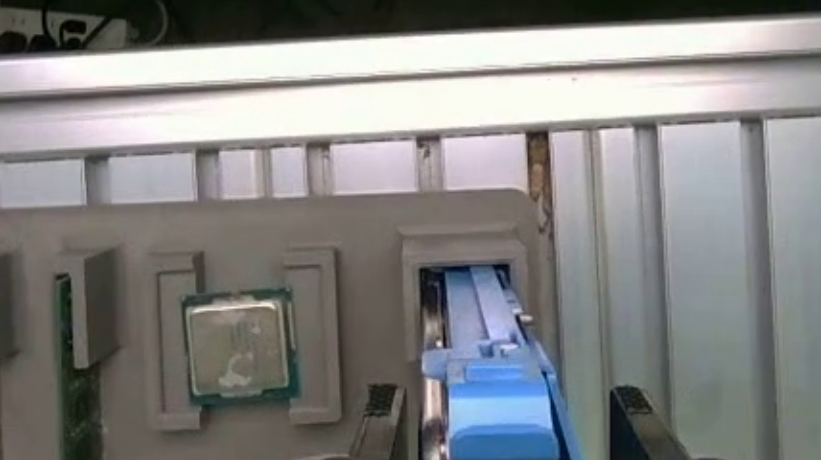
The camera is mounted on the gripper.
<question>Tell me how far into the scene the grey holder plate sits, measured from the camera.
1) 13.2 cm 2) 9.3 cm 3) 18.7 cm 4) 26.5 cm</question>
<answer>4) 26.5 cm</answer>
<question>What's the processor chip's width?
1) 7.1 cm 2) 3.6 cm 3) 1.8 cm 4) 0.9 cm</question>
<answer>2) 3.6 cm</answer>
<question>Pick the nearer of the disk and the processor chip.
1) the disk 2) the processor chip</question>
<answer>1) the disk</answer>
